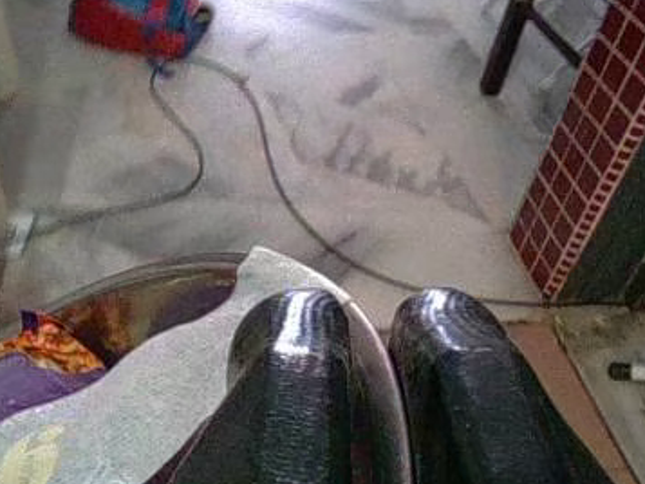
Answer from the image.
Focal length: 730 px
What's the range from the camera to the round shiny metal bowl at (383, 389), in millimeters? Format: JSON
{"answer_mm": 92}
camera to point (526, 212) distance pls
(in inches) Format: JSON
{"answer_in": 46}
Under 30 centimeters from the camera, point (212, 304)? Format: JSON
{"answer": true}
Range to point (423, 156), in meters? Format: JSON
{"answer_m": 1.37}
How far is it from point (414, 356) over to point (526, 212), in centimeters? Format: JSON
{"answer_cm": 114}
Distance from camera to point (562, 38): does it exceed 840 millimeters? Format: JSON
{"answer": true}
